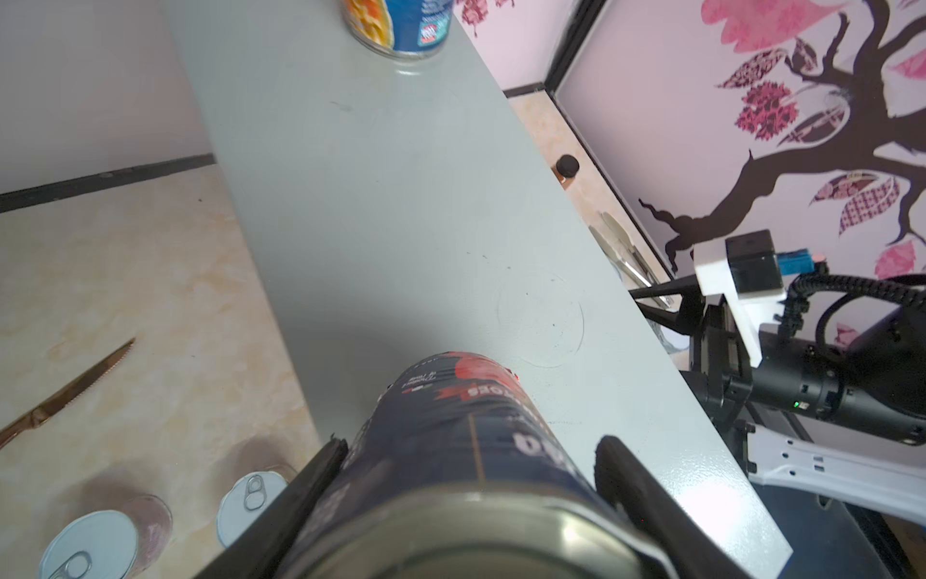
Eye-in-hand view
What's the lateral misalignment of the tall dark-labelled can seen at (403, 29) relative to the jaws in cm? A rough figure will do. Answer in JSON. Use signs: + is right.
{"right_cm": -4}
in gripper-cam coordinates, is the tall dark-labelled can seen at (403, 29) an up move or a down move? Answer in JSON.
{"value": "up"}
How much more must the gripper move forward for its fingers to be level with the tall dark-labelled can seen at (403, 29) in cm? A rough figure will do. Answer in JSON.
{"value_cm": 22}
